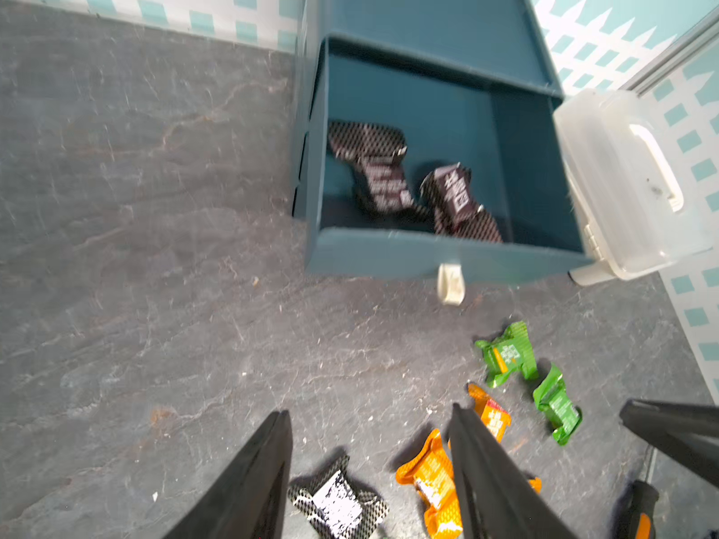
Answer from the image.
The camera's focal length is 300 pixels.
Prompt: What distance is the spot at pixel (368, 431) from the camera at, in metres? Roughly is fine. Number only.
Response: 0.32

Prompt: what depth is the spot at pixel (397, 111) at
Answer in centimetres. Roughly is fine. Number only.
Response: 26

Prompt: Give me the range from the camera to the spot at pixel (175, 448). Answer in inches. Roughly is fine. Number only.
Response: 11

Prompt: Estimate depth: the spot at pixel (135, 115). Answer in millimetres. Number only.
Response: 354

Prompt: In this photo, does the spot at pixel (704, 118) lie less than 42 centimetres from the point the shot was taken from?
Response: no

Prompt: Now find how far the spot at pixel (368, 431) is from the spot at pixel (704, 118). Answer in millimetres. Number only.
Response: 798

